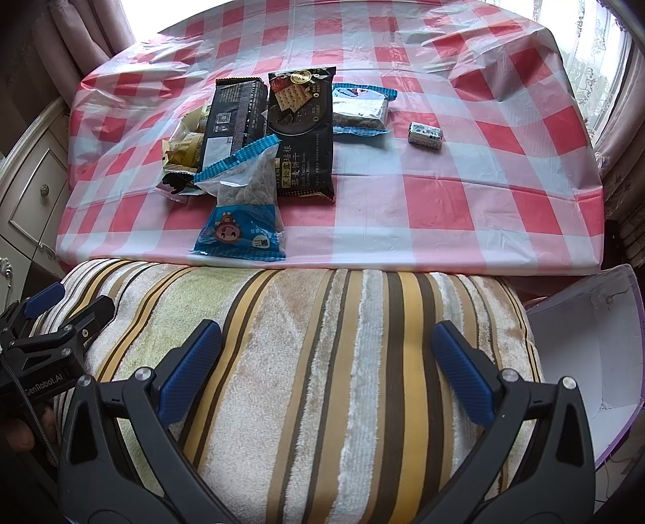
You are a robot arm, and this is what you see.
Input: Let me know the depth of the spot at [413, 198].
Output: I'd say 7.5 inches.
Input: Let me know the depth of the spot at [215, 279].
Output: I'd say 5.6 inches.
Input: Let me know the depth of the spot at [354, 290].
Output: I'd say 5.0 inches.
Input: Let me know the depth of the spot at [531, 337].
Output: I'd say 4.6 inches.
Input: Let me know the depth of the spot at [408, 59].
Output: I'd say 12.3 inches.
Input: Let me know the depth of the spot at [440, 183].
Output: I'd say 7.7 inches.
